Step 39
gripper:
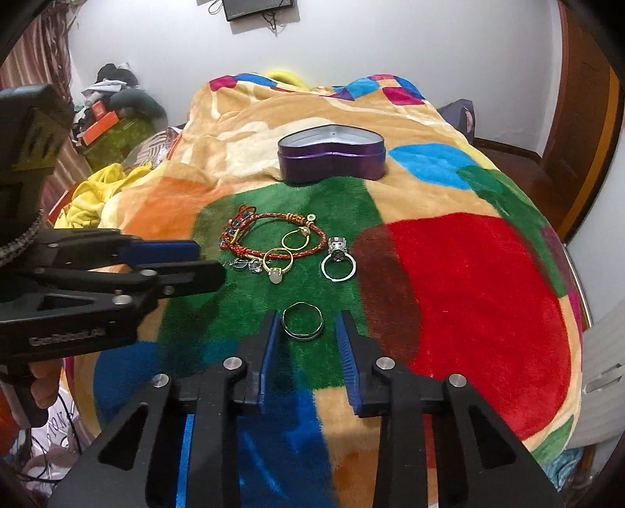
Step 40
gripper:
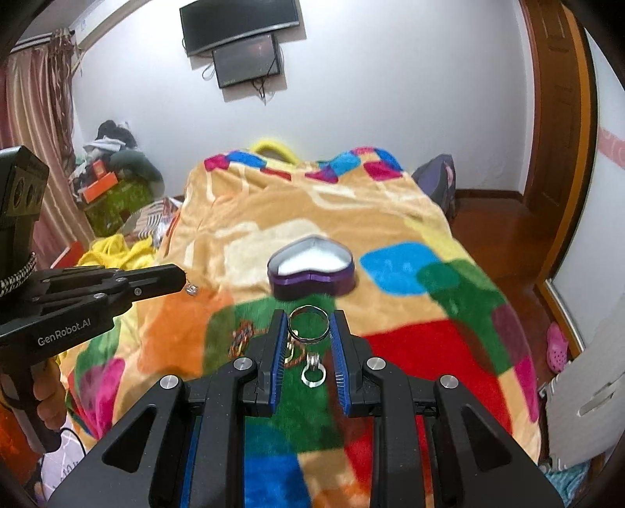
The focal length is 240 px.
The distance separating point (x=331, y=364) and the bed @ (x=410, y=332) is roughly 0.079 metres.
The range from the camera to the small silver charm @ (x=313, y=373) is 0.195 metres.
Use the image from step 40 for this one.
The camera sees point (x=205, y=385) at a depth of 0.069 metres.
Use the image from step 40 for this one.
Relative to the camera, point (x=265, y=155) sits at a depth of 1.470 metres.
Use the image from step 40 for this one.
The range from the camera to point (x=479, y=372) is 0.154 metres.
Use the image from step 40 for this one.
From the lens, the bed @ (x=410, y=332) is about 0.200 metres away.
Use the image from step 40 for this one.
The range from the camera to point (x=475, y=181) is 1.454 metres.
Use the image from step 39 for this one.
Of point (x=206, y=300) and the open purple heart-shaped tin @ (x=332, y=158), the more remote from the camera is the open purple heart-shaped tin @ (x=332, y=158).
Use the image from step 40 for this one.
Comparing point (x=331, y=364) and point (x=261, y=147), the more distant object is point (x=261, y=147).
